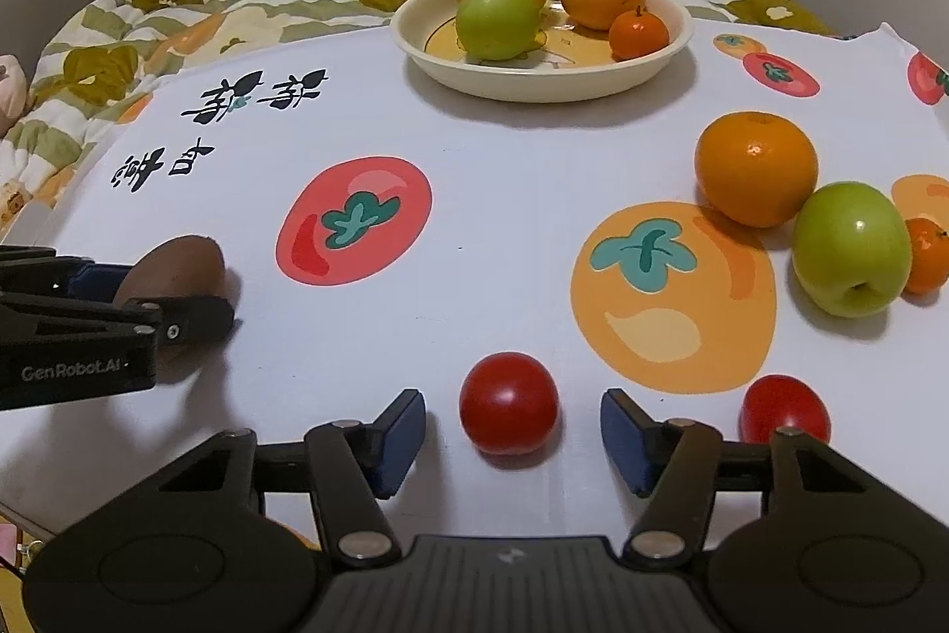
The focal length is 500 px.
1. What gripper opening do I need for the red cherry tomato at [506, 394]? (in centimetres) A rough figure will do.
Approximately 3 centimetres
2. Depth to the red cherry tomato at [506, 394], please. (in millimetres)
Approximately 145 millimetres
